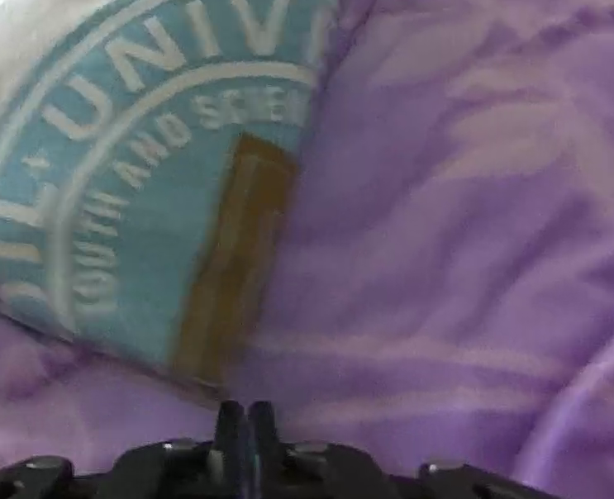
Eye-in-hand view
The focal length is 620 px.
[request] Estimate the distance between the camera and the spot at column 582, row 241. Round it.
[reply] The spot at column 582, row 241 sits about 16 cm away.
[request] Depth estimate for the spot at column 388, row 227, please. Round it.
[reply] Its depth is about 18 cm.
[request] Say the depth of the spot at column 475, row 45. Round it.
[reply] It's roughly 20 cm from the lens.
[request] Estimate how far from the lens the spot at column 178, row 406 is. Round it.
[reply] The depth is 17 cm.
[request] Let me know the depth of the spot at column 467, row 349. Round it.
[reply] 16 cm.
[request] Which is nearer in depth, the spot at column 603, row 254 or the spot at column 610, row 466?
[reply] Pretty sure it's the spot at column 610, row 466.
